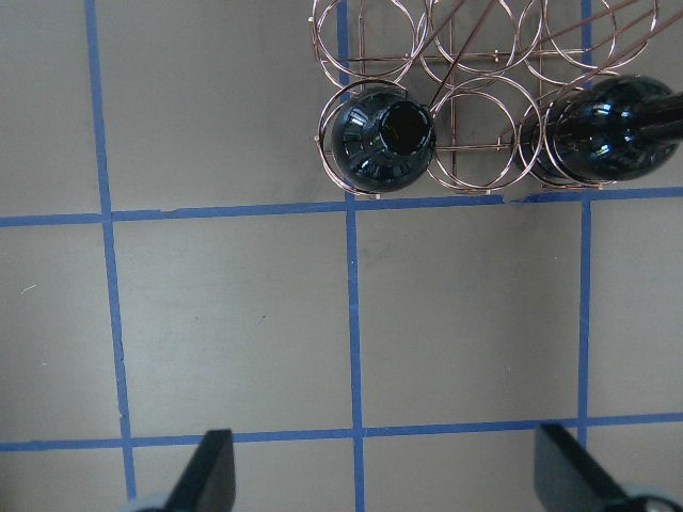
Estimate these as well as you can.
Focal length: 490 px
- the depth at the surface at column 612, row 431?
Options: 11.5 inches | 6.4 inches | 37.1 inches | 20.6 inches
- 20.6 inches
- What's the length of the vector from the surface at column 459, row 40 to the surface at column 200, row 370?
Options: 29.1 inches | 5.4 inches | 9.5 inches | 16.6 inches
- 16.6 inches
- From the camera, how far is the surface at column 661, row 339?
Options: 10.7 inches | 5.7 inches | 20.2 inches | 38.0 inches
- 20.2 inches
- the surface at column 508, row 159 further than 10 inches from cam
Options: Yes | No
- Yes
